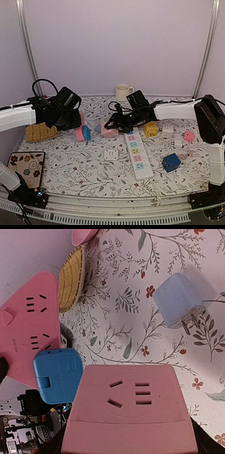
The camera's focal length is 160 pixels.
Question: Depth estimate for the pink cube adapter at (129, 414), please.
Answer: 7.0 centimeters.

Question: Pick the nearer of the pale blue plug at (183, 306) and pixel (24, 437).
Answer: The pale blue plug at (183, 306).

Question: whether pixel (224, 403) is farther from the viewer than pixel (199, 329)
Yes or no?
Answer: No.

